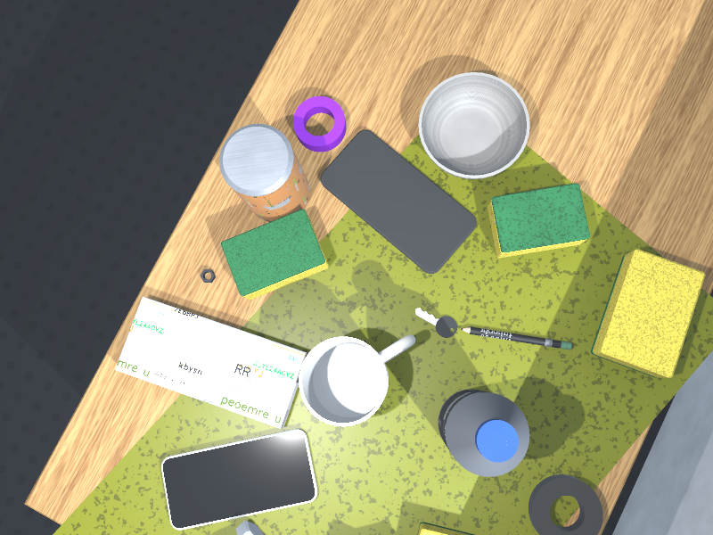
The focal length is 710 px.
depth to the sponge located at (274,255):
69.3 centimeters
depth to the bowl located at (473,125):
73.9 centimeters
depth to the surface at (285,180):
62.4 centimeters
depth to the surface at (288,493):
69.1 centimeters
depth to the key located at (439,323):
71.2 centimeters
depth to the surface at (250,193):
62.2 centimeters
